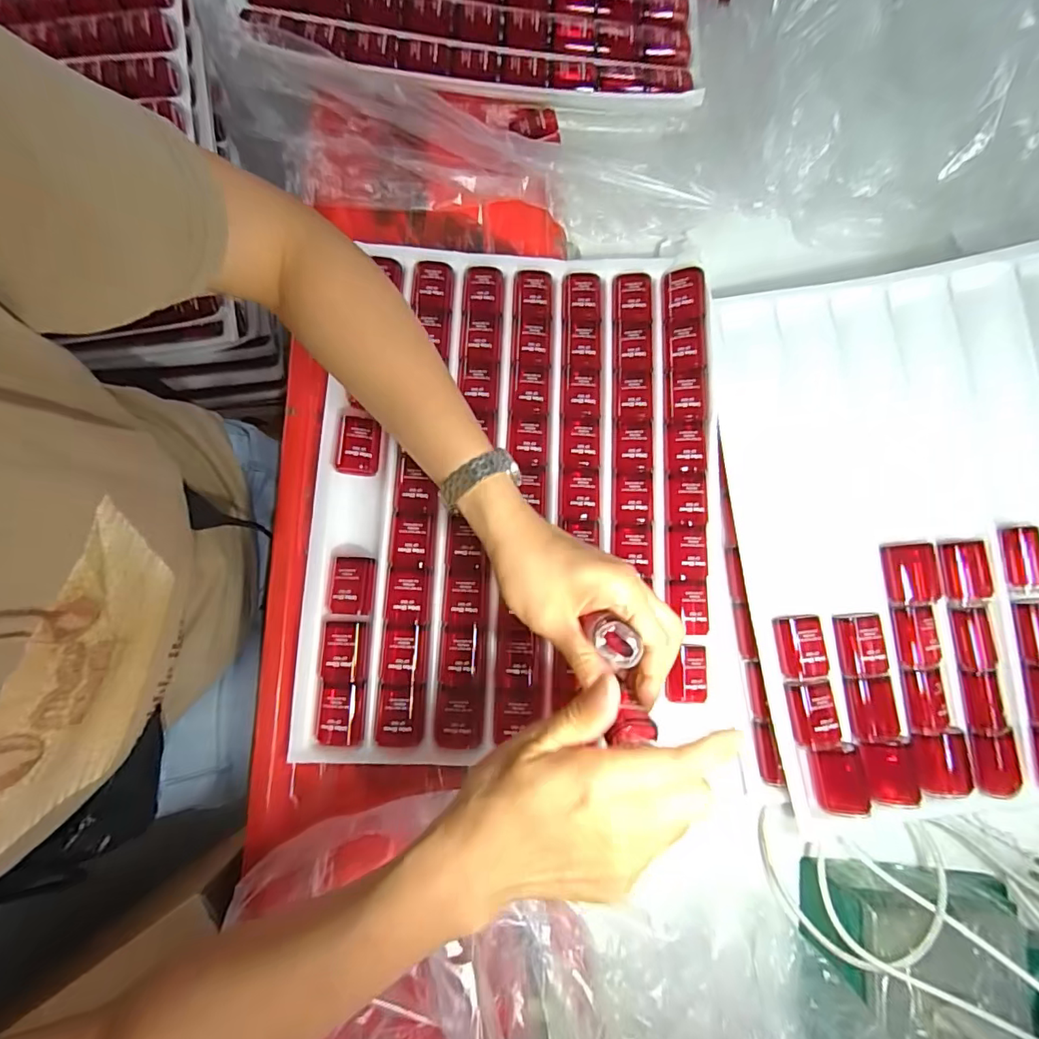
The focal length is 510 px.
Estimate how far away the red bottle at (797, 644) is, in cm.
35.7
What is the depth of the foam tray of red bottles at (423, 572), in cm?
38.4
